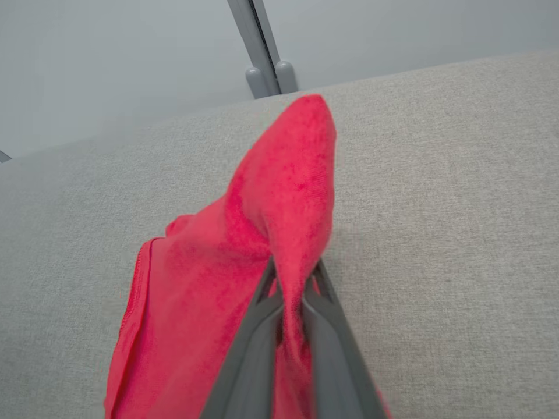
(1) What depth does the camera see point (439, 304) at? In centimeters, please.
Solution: It's 18.1 cm away.
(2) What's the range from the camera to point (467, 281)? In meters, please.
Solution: Looks like 0.184 m.
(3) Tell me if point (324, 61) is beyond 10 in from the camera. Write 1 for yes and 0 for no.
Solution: 1
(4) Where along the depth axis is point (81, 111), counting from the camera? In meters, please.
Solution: Approximately 0.840 m.
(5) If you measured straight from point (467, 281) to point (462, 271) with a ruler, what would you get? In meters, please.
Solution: Somewhere around 0.007 m.
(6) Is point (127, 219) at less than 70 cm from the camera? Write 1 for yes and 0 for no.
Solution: 1
